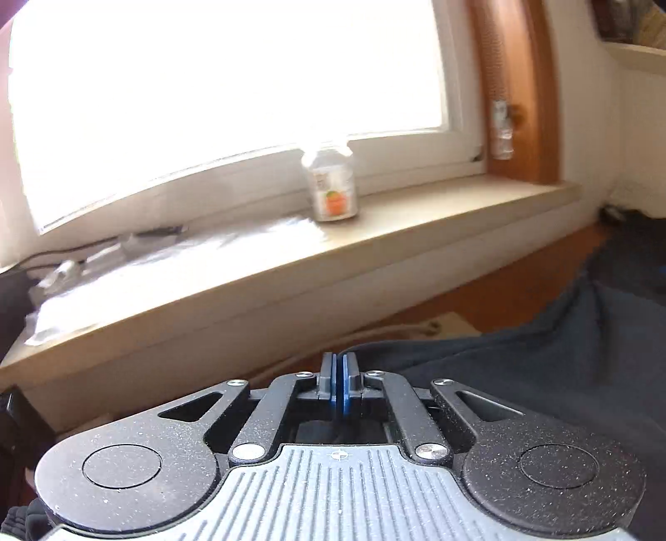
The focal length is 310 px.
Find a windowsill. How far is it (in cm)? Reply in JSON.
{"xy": [396, 226], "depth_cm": 26.4}
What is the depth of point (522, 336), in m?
0.25
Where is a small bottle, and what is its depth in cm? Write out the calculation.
Position in the image: (327, 162)
Edge pixels: (309, 186), (353, 176)
Apparent size = √((353 − 309)² + (186 − 176)²) = 45 px
Physical size ≈ 4.2 cm
Distance from the camera = focal length × physical size / apparent size = 310 × 4.2 / 45 = 28.9 cm
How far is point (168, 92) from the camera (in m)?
0.25
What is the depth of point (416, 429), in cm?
6.6
